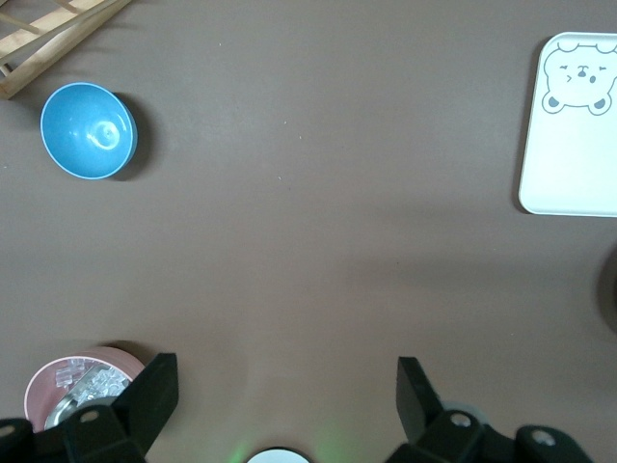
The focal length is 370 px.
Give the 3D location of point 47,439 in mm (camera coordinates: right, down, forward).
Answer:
(-73, 57, 103)

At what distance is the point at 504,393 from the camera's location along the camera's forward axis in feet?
2.19

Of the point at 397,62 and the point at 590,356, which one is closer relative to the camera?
the point at 397,62

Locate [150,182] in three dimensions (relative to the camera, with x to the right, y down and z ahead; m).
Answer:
(-0.260, -0.086, 0.602)

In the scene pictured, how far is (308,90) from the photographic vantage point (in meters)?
0.57

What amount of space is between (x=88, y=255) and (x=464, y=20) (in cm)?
70.3

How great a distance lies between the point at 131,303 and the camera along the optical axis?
0.64m

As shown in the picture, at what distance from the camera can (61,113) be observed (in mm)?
540

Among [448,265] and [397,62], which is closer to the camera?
[397,62]

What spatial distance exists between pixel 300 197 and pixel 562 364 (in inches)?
21.55

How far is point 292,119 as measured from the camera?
0.58m

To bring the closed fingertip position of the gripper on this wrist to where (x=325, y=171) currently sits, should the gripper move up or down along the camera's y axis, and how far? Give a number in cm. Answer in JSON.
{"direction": "up", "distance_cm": 16.5}

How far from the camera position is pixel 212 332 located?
0.65m

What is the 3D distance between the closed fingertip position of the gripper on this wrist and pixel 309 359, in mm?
520

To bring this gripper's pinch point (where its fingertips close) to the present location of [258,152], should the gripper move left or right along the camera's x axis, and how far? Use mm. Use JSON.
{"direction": "left", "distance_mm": 73}

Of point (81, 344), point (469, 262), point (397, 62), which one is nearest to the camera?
point (397, 62)

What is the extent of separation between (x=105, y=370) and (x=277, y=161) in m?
0.44

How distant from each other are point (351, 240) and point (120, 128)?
399mm

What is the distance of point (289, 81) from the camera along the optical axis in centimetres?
56.9

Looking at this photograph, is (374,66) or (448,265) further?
(448,265)

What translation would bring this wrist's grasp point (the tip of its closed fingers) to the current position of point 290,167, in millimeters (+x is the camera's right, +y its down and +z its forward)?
(-23, -171, 430)

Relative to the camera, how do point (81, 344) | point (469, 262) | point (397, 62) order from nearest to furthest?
point (397, 62), point (469, 262), point (81, 344)

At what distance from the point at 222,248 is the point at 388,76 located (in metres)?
0.38

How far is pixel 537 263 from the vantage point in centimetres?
62.0

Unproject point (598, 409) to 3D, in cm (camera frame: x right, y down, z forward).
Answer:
(51.8, 31.4, 67.2)

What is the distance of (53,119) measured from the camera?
21.14 inches

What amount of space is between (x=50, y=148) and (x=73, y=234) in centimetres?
15.2
